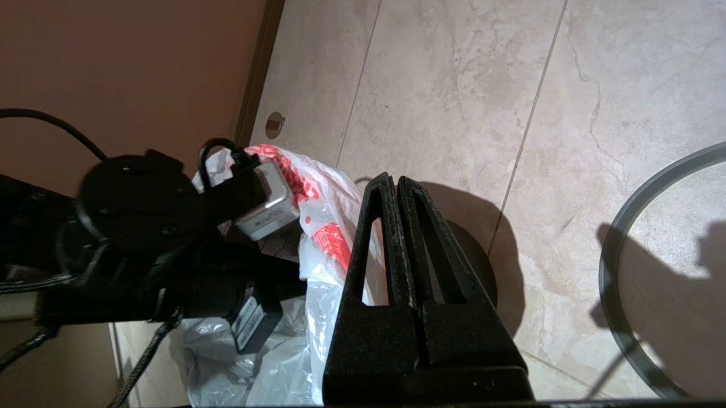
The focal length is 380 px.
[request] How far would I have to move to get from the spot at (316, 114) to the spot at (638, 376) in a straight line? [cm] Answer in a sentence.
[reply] The straight-line distance between the spot at (316, 114) and the spot at (638, 376) is 60.7cm.
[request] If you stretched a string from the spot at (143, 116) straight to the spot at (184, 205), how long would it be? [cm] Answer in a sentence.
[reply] Taking depth into account, the spot at (143, 116) and the spot at (184, 205) are 60.9cm apart.
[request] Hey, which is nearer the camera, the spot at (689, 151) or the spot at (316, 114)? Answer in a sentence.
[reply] Between the spot at (689, 151) and the spot at (316, 114), the one that comes first in depth is the spot at (689, 151).
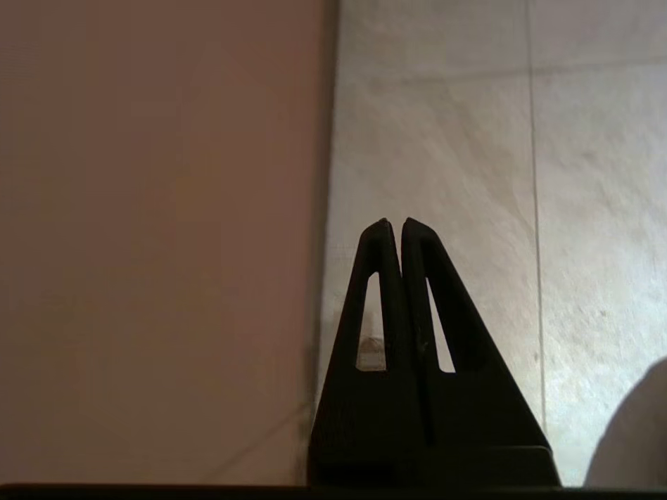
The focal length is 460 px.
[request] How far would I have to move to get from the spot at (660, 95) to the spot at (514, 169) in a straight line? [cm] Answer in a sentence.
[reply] The straight-line distance between the spot at (660, 95) and the spot at (514, 169) is 23.1cm.
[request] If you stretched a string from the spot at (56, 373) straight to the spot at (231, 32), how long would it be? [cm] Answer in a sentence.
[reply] Taking depth into account, the spot at (56, 373) and the spot at (231, 32) are 34.8cm apart.
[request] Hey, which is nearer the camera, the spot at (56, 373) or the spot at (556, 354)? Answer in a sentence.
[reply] Between the spot at (56, 373) and the spot at (556, 354), the one that comes first in depth is the spot at (56, 373).
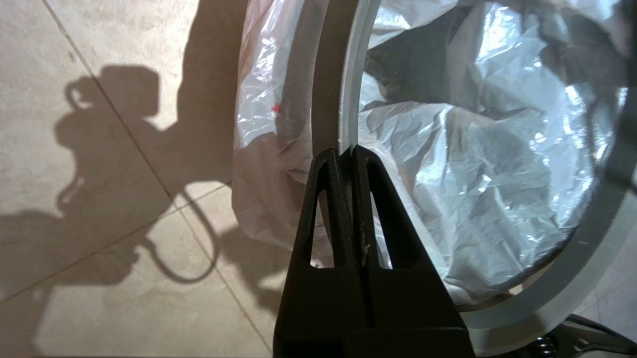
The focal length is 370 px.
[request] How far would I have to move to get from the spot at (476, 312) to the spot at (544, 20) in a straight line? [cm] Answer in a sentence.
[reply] The straight-line distance between the spot at (476, 312) and the spot at (544, 20) is 18.2cm.
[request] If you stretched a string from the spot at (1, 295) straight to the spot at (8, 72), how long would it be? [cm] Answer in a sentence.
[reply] Taking depth into account, the spot at (1, 295) and the spot at (8, 72) are 24.7cm apart.
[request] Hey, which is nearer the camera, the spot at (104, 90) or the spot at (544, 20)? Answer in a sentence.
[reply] Between the spot at (104, 90) and the spot at (544, 20), the one that comes first in depth is the spot at (544, 20).
